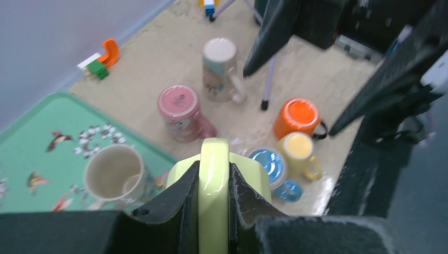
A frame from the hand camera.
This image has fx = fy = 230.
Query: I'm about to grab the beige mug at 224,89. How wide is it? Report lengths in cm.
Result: roughly 8.2 centimetres
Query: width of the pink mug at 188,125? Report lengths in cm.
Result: roughly 7.7 centimetres
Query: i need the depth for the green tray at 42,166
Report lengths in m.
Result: roughly 0.502 metres
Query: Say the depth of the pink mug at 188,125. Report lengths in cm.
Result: roughly 47.5 centimetres
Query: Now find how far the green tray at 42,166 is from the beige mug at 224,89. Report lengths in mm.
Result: roughly 449 millimetres
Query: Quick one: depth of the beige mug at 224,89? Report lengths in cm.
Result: roughly 55.4 centimetres
